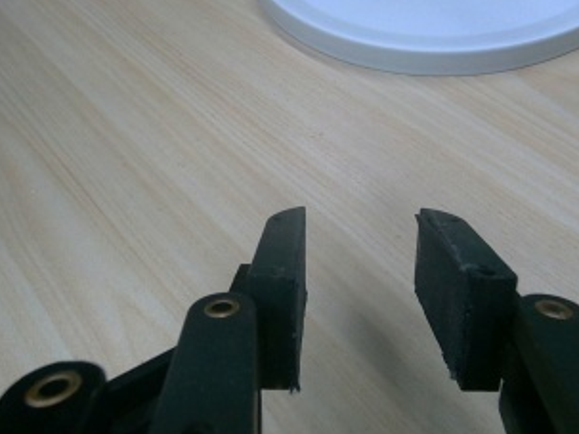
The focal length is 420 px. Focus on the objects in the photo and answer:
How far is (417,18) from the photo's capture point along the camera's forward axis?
0.18m

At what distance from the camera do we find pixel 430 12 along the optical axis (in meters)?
0.18

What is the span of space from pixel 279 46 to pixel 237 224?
0.10 metres

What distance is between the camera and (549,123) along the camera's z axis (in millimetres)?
154

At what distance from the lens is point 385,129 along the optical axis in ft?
0.55

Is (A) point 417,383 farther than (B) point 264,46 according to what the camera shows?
No

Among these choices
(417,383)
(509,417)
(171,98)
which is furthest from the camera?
(171,98)

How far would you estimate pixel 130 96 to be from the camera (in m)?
0.20

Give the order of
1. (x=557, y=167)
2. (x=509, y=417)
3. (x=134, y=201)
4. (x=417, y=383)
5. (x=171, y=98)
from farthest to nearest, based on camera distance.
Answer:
(x=171, y=98), (x=134, y=201), (x=557, y=167), (x=417, y=383), (x=509, y=417)

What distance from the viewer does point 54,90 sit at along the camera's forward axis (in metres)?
0.21

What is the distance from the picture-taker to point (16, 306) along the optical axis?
0.525 feet

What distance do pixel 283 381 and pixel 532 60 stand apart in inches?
6.57

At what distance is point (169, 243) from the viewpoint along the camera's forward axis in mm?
161

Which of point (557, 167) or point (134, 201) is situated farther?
point (134, 201)

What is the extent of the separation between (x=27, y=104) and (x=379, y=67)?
170 millimetres

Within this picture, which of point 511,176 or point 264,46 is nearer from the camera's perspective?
point 511,176

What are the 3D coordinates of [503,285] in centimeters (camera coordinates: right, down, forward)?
(3.6, 1.2, 6.8)

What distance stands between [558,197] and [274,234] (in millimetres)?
112

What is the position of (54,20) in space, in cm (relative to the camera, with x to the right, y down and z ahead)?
(-13.0, -11.0, 24.1)

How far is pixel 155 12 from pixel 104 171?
10.2cm

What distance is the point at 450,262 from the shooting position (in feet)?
0.25

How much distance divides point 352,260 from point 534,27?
0.12m

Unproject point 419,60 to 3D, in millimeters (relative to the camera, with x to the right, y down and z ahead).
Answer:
(55, -66, 170)
